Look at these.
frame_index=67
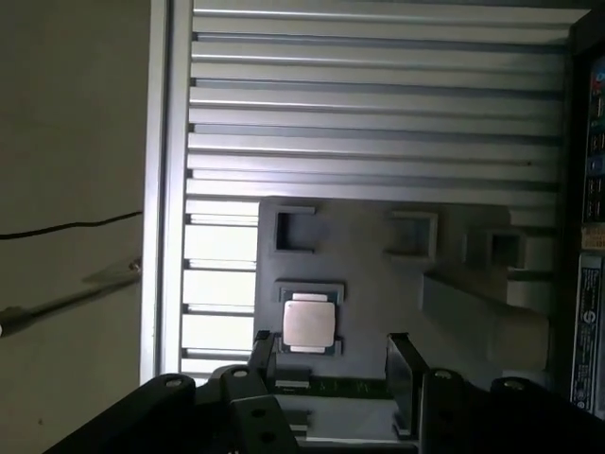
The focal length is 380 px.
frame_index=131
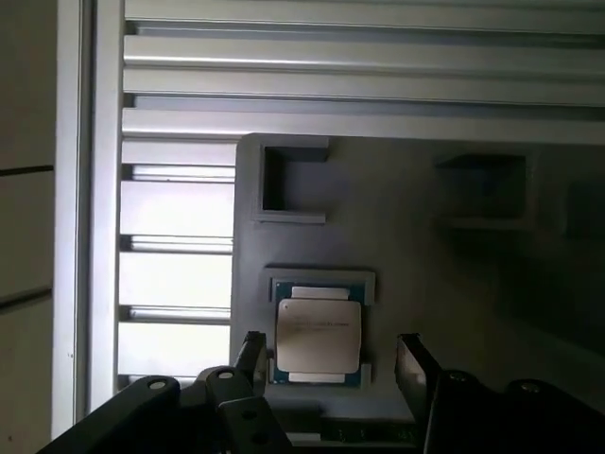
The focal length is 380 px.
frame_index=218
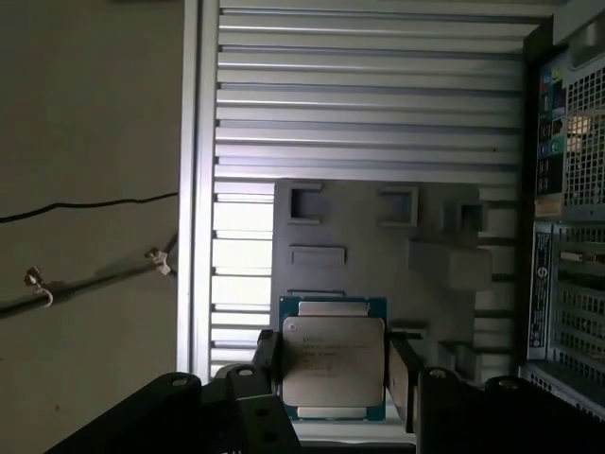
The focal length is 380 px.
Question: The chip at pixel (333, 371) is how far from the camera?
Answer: Around 15.6 cm

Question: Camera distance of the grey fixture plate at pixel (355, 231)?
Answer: Around 39.4 cm

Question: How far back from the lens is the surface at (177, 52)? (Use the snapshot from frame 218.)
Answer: Around 122.5 cm

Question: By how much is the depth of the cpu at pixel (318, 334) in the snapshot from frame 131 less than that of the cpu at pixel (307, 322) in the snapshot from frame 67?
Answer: 12.0 cm

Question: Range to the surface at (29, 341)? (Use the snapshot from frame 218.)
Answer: Around 123.7 cm

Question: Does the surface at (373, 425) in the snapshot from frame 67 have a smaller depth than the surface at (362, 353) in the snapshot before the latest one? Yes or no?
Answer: No

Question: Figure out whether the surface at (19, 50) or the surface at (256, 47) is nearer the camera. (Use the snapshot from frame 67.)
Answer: The surface at (256, 47)

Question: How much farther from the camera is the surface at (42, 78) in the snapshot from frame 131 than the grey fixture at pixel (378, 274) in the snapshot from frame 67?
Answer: 70.3 cm

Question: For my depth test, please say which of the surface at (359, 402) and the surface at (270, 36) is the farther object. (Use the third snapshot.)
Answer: The surface at (270, 36)

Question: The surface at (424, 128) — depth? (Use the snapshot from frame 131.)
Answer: Around 20.5 cm

